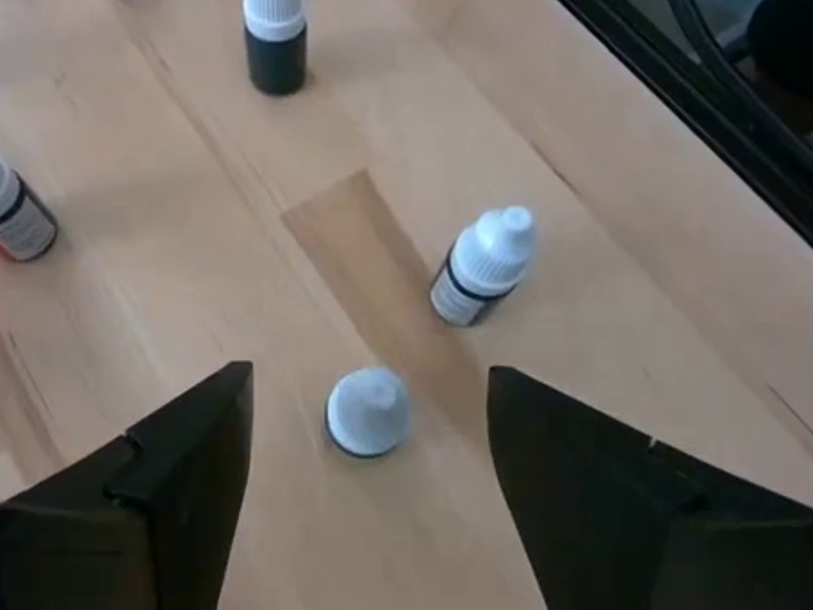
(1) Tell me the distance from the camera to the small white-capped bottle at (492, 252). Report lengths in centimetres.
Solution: 13cm.
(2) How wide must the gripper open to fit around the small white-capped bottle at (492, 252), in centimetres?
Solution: 2cm.
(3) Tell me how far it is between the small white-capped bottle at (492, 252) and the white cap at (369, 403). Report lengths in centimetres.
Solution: 4cm.
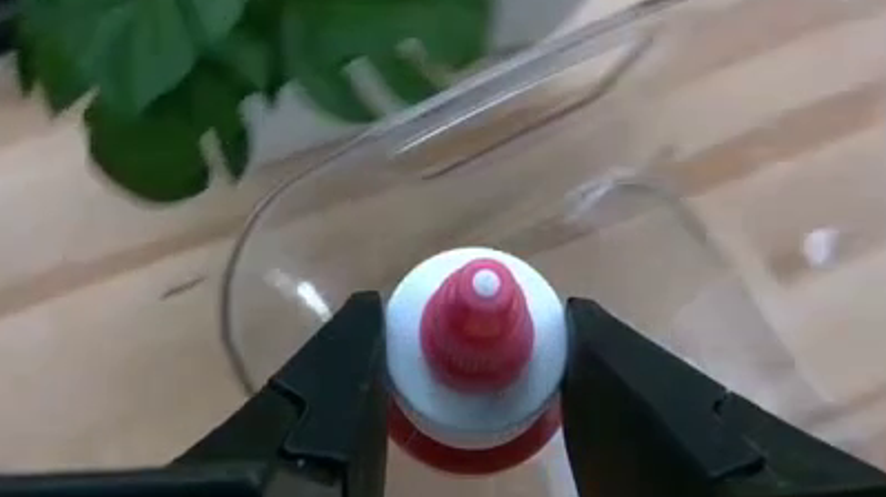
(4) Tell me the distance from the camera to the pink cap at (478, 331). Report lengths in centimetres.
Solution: 9cm.
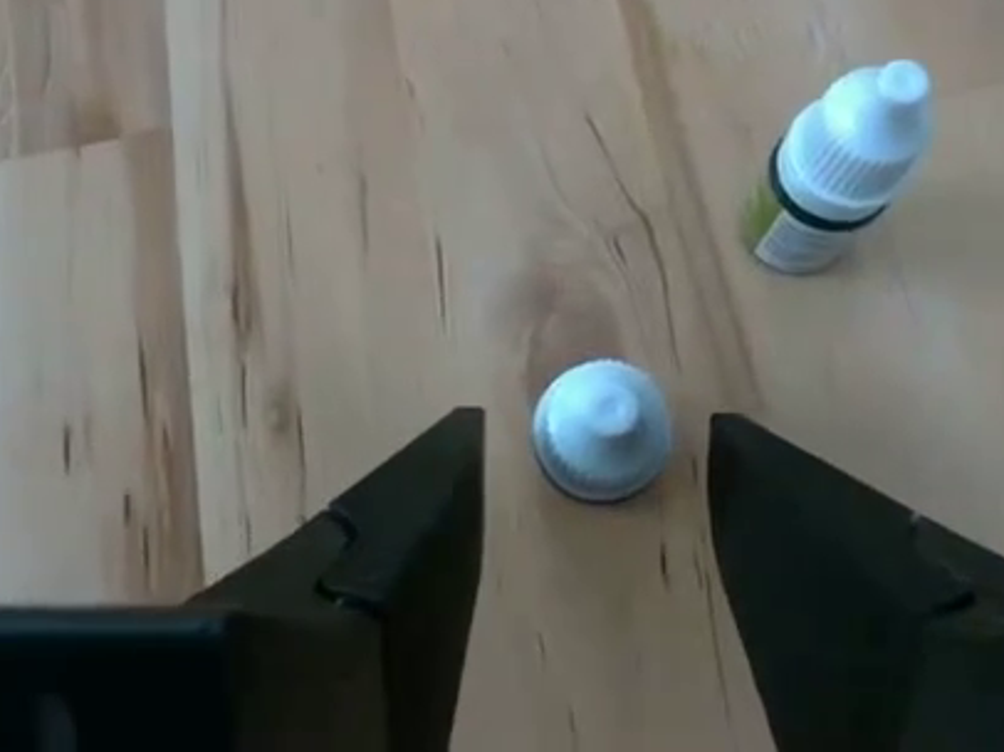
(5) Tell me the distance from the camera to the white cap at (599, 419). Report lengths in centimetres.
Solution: 9cm.
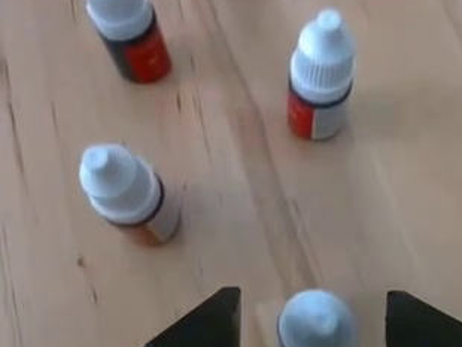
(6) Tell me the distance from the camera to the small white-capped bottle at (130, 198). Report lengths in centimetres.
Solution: 12cm.
